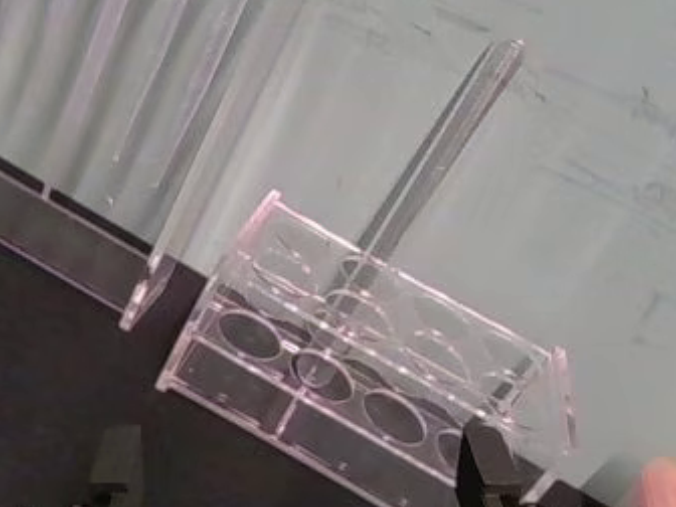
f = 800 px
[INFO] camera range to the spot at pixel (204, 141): 357 millimetres
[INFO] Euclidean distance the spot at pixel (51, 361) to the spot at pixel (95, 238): 91 millimetres
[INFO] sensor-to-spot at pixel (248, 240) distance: 344 millimetres
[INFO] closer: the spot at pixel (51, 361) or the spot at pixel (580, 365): The spot at pixel (51, 361)
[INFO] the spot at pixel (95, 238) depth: 388 millimetres
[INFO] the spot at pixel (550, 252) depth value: 376 millimetres
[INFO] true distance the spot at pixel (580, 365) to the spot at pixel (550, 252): 61 millimetres
